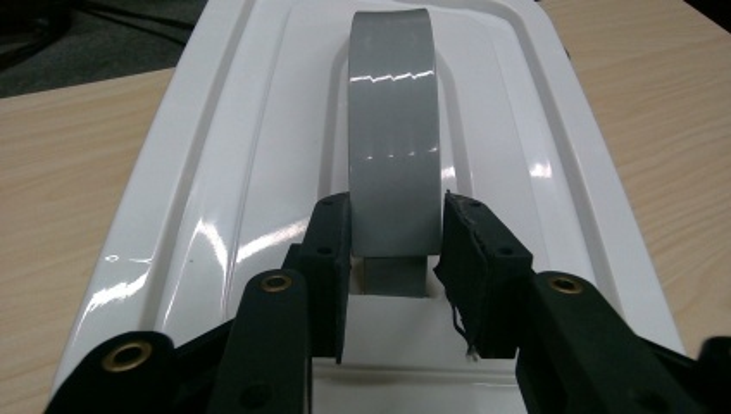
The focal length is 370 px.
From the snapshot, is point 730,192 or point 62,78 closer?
point 730,192

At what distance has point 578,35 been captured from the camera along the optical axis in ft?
1.38

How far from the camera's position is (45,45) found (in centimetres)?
122.9

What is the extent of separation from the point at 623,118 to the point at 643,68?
0.311 feet

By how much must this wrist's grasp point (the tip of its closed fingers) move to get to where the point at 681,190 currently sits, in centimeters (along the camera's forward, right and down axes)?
(20.3, 26.0, -2.0)

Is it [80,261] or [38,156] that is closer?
[80,261]

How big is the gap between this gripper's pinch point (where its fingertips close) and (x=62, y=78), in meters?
1.48

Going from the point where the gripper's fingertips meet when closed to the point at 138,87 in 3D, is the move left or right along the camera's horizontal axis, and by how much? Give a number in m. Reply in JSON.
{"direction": "left", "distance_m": 0.208}

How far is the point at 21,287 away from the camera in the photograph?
0.23 meters

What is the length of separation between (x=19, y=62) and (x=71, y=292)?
141.6cm

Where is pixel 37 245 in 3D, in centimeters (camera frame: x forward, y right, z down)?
(24.2, -21.3, 2.6)

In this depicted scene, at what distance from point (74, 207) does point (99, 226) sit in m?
0.03

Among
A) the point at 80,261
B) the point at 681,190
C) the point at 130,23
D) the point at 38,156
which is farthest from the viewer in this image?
the point at 130,23

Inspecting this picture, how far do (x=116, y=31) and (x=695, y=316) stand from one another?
166.9cm

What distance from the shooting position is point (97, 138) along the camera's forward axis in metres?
0.29

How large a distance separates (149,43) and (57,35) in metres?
0.29

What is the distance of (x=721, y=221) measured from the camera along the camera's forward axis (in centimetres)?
30.2

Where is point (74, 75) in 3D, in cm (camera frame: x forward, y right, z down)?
(117.9, -92.1, -41.8)

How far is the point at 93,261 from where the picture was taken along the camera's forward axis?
24.0 cm

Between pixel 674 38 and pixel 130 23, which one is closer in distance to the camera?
pixel 674 38

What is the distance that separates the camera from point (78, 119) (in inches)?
11.81

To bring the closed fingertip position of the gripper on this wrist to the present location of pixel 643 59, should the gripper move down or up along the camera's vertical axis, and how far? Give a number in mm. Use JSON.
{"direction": "up", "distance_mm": 169}

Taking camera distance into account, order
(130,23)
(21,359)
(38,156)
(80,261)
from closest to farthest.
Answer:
(21,359) < (80,261) < (38,156) < (130,23)

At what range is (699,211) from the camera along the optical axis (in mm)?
306

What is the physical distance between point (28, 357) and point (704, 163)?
52.6 centimetres

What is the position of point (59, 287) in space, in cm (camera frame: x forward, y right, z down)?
(22.9, -18.8, 5.0)

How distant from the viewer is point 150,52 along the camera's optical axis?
1264 mm
